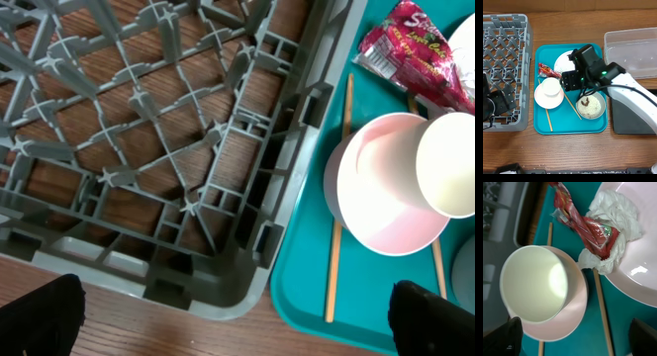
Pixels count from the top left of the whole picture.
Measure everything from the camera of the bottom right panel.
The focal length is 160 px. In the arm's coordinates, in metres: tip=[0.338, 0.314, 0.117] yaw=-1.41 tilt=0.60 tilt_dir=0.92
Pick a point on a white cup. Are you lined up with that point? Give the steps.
White cup: at (533, 283)
Going straight down, the gripper lands at: (615, 294)
Offset right in the image ~ -0.096 m
Offset up in the image ~ 0.015 m
Image right, in the arm's axes = (cos(yaw), sin(yaw)) = (cos(-1.41), sin(-1.41)) = (0.160, -0.987)
Image up, in the arm's axes = (-sin(yaw), cos(yaw)) = (0.987, 0.160)
Move = offset right * image right + offset up * image up = -0.096 * (0.160, -0.987) + 0.015 * (0.987, 0.160) = (-0.001, 0.097) m
Goal = tip + move = (0.338, 0.314) + (-0.001, 0.097) = (0.337, 0.411) m
Distance to move = sqrt((-0.001)**2 + 0.097**2) = 0.097 m
Lined up (within 0.02 m)? 0.097 >= 0.02, so no
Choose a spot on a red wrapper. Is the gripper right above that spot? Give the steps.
Red wrapper: at (583, 223)
Going straight down, the gripper lands at: (615, 294)
Offset right in the image ~ -0.026 m
Offset up in the image ~ 0.084 m
Image right, in the arm's axes = (cos(yaw), sin(yaw)) = (cos(-1.41), sin(-1.41)) = (0.160, -0.987)
Image up, in the arm's axes = (-sin(yaw), cos(yaw)) = (0.987, 0.160)
Move = offset right * image right + offset up * image up = -0.026 * (0.160, -0.987) + 0.084 * (0.987, 0.160) = (0.079, 0.039) m
Goal = tip + move = (0.338, 0.314) + (0.079, 0.039) = (0.417, 0.353) m
Distance to move = sqrt(0.079**2 + 0.039**2) = 0.088 m
Lined up (within 0.02 m)? 0.088 >= 0.02, so no
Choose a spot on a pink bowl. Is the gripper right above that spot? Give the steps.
Pink bowl: at (572, 317)
Going straight down, the gripper lands at: (615, 294)
Offset right in the image ~ -0.052 m
Offset up in the image ~ -0.031 m
Image right, in the arm's axes = (cos(yaw), sin(yaw)) = (cos(-1.41), sin(-1.41)) = (0.160, -0.987)
Image up, in the arm's axes = (-sin(yaw), cos(yaw)) = (0.987, 0.160)
Move = offset right * image right + offset up * image up = -0.052 * (0.160, -0.987) + (-0.031) * (0.987, 0.160) = (-0.039, 0.046) m
Goal = tip + move = (0.338, 0.314) + (-0.039, 0.046) = (0.299, 0.360) m
Distance to move = sqrt((-0.039)**2 + 0.046**2) = 0.060 m
Lined up (within 0.02 m)? 0.060 >= 0.02, so no
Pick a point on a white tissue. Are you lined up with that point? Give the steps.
White tissue: at (618, 211)
Going straight down, the gripper lands at: (615, 294)
Offset right in the image ~ 0.009 m
Offset up in the image ~ 0.097 m
Image right, in the arm's axes = (cos(yaw), sin(yaw)) = (cos(-1.41), sin(-1.41)) = (0.160, -0.987)
Image up, in the arm's axes = (-sin(yaw), cos(yaw)) = (0.987, 0.160)
Move = offset right * image right + offset up * image up = 0.009 * (0.160, -0.987) + 0.097 * (0.987, 0.160) = (0.097, 0.007) m
Goal = tip + move = (0.338, 0.314) + (0.097, 0.007) = (0.435, 0.321) m
Distance to move = sqrt(0.097**2 + 0.007**2) = 0.097 m
Lined up (within 0.02 m)? 0.097 >= 0.02, so no
